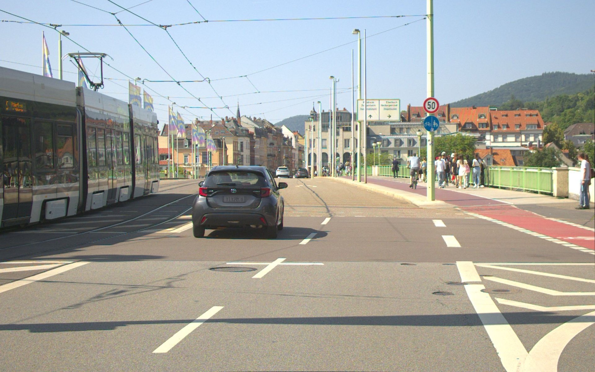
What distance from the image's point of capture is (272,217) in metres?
20.8

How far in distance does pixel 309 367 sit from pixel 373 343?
1.28 metres

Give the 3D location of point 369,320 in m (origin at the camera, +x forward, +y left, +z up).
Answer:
(10.52, -0.74, -1.36)

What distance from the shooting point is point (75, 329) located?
32.4ft

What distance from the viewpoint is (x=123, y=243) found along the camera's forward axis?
65.0 ft

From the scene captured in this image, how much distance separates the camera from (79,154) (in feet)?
89.6

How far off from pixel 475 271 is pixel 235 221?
21.8ft

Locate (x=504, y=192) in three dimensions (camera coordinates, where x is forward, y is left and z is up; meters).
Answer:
(42.89, -8.43, -0.40)

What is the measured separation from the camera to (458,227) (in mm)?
25369

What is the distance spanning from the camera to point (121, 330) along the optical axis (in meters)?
9.59

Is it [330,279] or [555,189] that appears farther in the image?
[555,189]

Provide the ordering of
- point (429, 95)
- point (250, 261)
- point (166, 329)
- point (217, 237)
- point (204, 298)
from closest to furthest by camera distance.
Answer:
point (166, 329) < point (204, 298) < point (250, 261) < point (217, 237) < point (429, 95)

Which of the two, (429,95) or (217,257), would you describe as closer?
(217,257)

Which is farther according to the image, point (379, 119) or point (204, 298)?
point (379, 119)

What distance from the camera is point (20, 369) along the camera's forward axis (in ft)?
25.7

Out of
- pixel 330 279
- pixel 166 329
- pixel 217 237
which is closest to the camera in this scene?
pixel 166 329

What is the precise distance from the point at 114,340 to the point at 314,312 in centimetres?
269

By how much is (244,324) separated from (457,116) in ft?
95.9

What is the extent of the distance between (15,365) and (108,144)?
2371 cm

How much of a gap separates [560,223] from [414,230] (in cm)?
560

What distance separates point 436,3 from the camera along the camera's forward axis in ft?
127

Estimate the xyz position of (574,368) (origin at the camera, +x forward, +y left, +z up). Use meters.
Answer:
(8.01, -2.11, -1.39)

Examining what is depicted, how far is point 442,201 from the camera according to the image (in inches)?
1504
